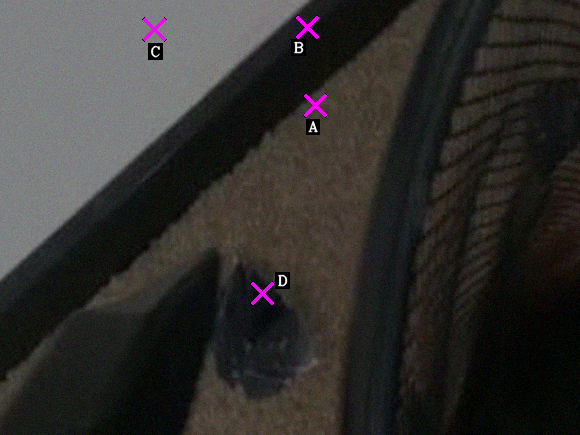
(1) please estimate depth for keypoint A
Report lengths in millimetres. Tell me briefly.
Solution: Estimated at 401 millimeters.
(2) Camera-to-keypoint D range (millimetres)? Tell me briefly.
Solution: 377 millimeters from the camera.
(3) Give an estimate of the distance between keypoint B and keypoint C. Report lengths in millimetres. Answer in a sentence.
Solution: I get 92 millimeters.
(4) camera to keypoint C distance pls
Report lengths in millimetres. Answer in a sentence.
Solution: I'd estimate 309 millimeters.
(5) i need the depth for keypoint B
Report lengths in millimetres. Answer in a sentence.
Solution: Its depth is about 368 millimeters.
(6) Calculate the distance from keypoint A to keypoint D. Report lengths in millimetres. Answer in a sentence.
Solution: I get 91 millimeters.
